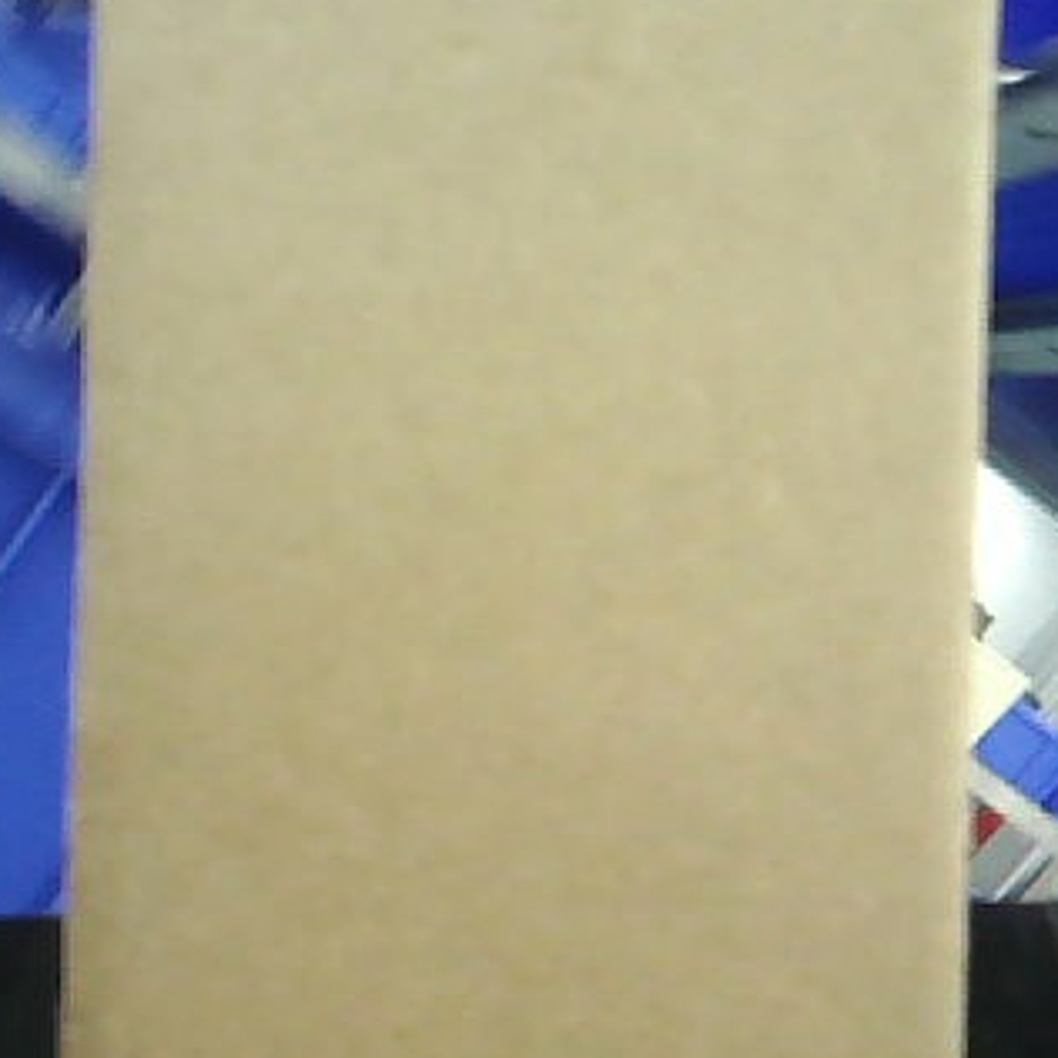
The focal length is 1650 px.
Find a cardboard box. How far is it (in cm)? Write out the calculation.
Pixel: (523, 621)
Edges: (78, 604), (968, 633)
Apparent size = sqrt((968 - 78)**2 + (633 - 604)**2) = 890 px
Physical size ~ 4.7 cm
Depth = focal length * physical size / apparent size = 1650 * 4.7 / 890 = 8.7 cm
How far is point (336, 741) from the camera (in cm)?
8.6
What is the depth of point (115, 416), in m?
0.087
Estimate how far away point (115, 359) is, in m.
0.086
